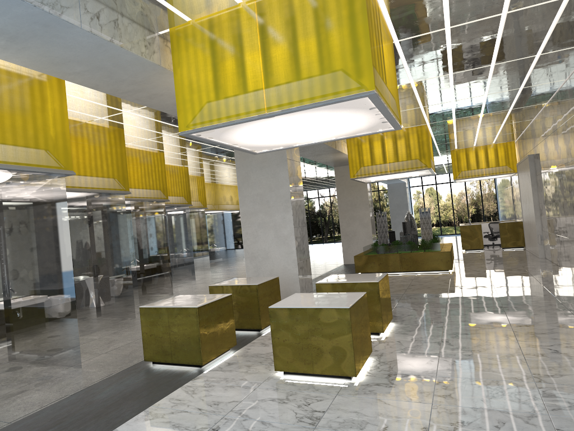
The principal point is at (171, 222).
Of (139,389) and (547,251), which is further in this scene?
(547,251)

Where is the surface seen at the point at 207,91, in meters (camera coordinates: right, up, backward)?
(0.59, 2.12, -7.72)

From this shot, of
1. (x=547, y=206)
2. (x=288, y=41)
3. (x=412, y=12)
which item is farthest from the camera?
(x=547, y=206)

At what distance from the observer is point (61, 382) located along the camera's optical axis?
865 centimetres

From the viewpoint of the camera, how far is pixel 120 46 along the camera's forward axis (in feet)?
23.6

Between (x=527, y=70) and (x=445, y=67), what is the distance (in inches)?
110

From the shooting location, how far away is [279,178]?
1397cm

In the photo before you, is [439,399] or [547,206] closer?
[439,399]

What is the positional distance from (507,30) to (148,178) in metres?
12.2

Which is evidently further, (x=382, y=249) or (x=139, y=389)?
(x=382, y=249)

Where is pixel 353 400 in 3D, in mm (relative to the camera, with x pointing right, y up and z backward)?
(2497, -2434, -6543)

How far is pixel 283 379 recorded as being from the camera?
770cm

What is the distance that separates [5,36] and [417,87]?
443 inches

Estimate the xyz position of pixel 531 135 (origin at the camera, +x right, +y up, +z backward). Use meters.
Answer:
(15.91, 3.84, -21.10)

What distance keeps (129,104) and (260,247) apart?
18.7 feet

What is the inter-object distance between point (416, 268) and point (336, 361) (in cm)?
1429

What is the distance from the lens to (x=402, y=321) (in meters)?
11.1

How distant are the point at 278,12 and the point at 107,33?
2543 millimetres

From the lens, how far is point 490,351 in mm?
8208

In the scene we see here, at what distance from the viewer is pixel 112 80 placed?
869cm

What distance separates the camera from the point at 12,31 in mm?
6368

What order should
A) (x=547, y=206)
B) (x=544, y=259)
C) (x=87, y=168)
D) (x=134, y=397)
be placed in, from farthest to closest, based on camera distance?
1. (x=544, y=259)
2. (x=547, y=206)
3. (x=87, y=168)
4. (x=134, y=397)

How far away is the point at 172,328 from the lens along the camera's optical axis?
888 cm
